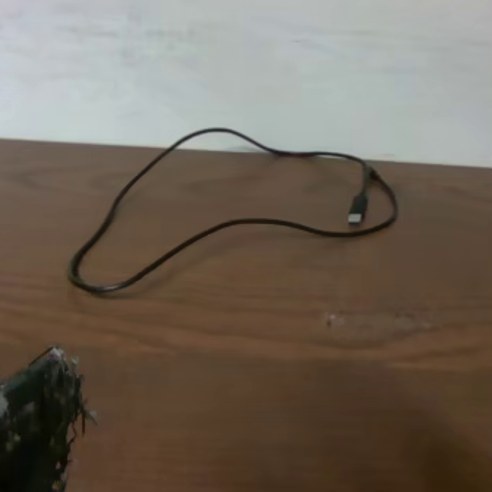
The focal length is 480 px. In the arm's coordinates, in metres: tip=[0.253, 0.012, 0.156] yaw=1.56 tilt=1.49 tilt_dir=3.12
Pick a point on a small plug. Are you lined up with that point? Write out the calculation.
Small plug: pixel (358, 205)
Spot straight below the gripper: below the image
Gap right in the image: about 0.067 m
Gap up in the image: about 0.381 m
Image right, in the arm's axes = (cos(yaw), sin(yaw)) = (cos(1.56), sin(1.56)) = (0.011, 1.000)
Image up, in the arm's axes = (-sin(yaw), cos(yaw)) = (-1.000, 0.011)
Move = gap right * image right + gap up * image up = 0.067 * (0.011, 1.000) + 0.381 * (-1.000, 0.011) = (-0.380, 0.071) m
Goal = tip + move = (0.253, 0.012) + (-0.380, 0.071) = (-0.127, 0.083) m
Distance to move = sqrt((-0.380)^2 + 0.071^2) = 0.387 m
Lined up (within 0.02 m)? 0.387 >= 0.02, so no
